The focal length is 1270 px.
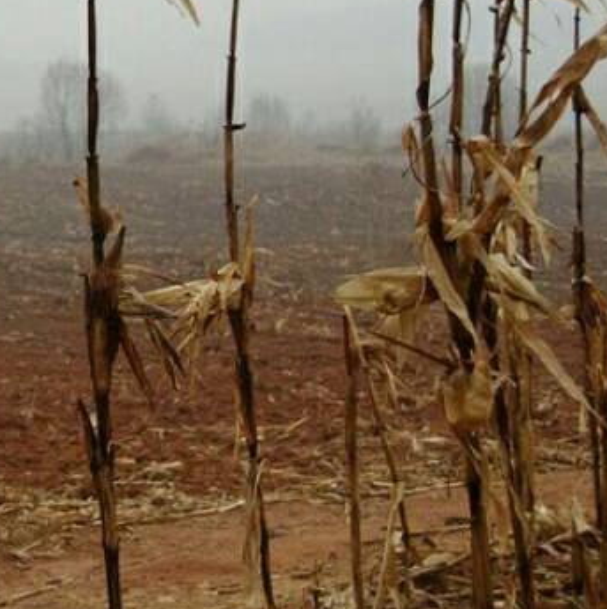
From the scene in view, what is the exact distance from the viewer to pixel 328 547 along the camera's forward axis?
5135 mm

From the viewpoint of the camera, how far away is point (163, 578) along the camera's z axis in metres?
4.92

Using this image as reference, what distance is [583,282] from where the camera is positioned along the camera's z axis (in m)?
2.19

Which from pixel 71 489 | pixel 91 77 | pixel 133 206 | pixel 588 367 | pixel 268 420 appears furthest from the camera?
pixel 133 206

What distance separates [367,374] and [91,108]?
739mm

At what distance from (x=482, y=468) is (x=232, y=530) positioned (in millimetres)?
4120

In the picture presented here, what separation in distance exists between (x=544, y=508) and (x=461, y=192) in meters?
1.07

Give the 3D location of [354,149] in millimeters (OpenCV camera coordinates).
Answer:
(2114, -6377, 52161)

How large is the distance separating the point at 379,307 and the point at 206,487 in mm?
4917

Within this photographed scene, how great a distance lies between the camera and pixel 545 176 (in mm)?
36805

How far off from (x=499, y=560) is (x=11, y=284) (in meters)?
14.2

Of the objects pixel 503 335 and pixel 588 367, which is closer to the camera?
pixel 503 335

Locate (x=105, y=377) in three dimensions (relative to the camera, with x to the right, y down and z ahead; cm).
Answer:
(-28, 10, 177)

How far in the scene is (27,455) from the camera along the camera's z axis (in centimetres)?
720

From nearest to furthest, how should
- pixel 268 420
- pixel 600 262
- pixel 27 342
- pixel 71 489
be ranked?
pixel 71 489, pixel 268 420, pixel 27 342, pixel 600 262

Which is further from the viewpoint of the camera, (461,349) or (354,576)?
(354,576)

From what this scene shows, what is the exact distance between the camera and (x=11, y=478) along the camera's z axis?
6.73m

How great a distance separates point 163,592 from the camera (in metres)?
4.70

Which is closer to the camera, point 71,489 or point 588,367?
point 588,367

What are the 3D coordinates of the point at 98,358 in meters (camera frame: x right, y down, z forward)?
(-0.29, 0.08, 1.80)

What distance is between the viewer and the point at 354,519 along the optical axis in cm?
256

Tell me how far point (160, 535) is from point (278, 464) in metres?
1.36

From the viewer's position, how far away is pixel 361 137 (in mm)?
72685
